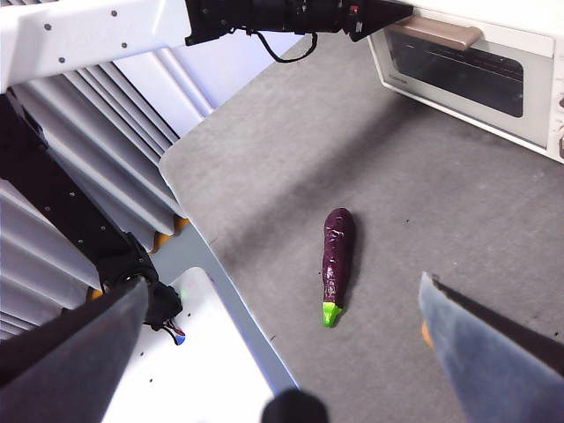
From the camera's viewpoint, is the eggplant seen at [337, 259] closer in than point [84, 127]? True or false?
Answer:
true
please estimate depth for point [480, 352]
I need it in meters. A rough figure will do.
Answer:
0.09 meters from the camera.
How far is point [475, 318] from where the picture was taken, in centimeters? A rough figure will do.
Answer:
The camera is 9 centimeters from point [475, 318].
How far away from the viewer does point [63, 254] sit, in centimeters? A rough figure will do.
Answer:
167 centimeters.
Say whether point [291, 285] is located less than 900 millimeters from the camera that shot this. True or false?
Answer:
true
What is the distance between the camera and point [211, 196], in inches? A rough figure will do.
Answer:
Estimated at 30 inches.
